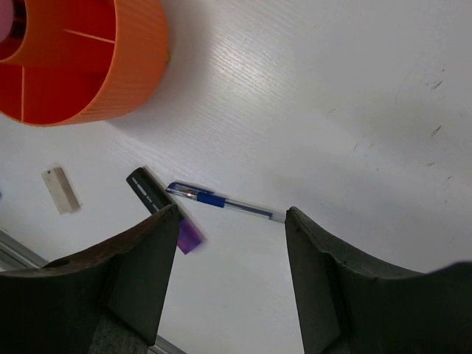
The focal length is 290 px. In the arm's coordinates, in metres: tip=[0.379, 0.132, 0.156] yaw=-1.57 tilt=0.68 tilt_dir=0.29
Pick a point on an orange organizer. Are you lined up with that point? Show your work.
Orange organizer: pixel (82, 60)
Where the gripper would land if it went straight down: (269, 163)
Error right in the picture ≈ -0.139 m
Error up in the picture ≈ 0.088 m
Picture right, in the arm's axes = (cos(yaw), sin(yaw)) = (cos(-1.57), sin(-1.57)) = (0.001, -1.000)
Picture up, in the arm's axes = (-sin(yaw), cos(yaw)) = (1.000, 0.001)
Move = error right · picture right + error up · picture up = -0.139 · (0.001, -1.000) + 0.088 · (1.000, 0.001) = (0.088, 0.139) m
New position = tip + move = (0.379, 0.132) + (0.088, 0.139) = (0.467, 0.271) m
Distance to move = √(0.088² + 0.139²) = 0.165 m
Lined up (within 0.02 m)? 0.165 ≥ 0.02, so no
